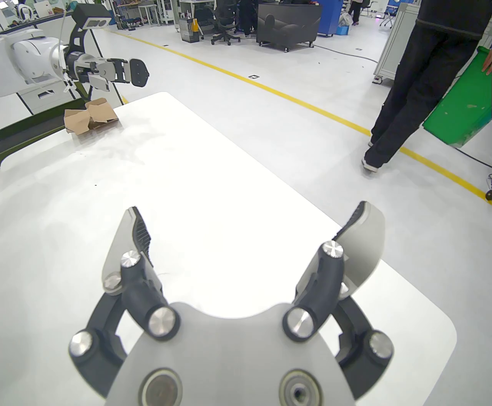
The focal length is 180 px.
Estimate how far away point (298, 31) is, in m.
2.380
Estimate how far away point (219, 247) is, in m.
0.317
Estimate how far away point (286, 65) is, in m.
2.531
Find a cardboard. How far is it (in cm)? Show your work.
Position in the image: (100, 113)
Edge pixels: (65, 125), (111, 108)
Span in the image = sqrt((111 - 65)**2 + (125 - 108)**2) = 49 px
True span ~ 13.5 cm
Depth = focal length * true span / span in the image = 180 * 13.5 / 49 = 49.6 cm
